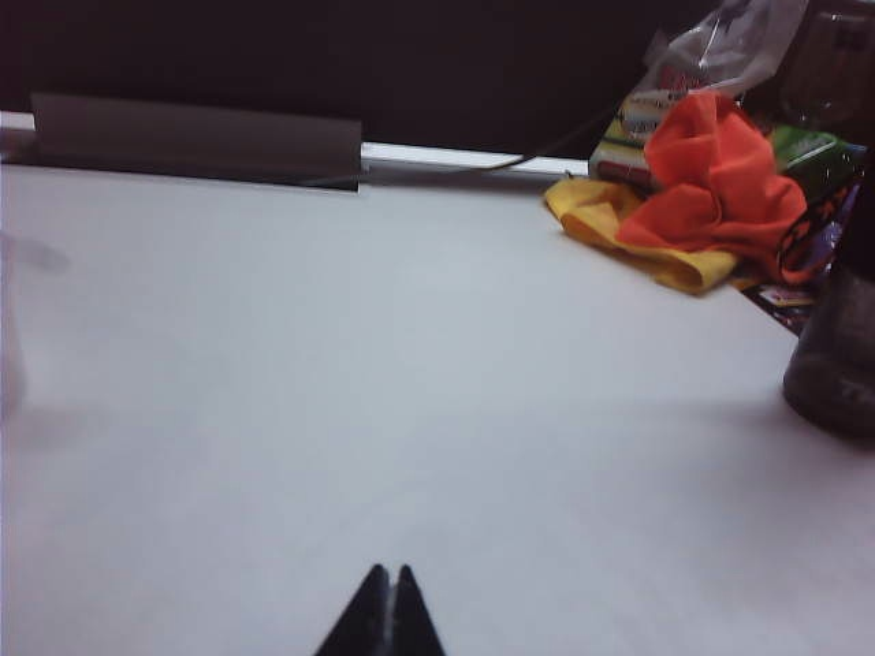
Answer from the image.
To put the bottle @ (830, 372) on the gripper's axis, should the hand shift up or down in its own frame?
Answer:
down
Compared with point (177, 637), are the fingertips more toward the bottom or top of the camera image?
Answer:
top
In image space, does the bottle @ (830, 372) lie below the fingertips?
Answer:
no
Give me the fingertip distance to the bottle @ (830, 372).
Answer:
around 15.0 inches
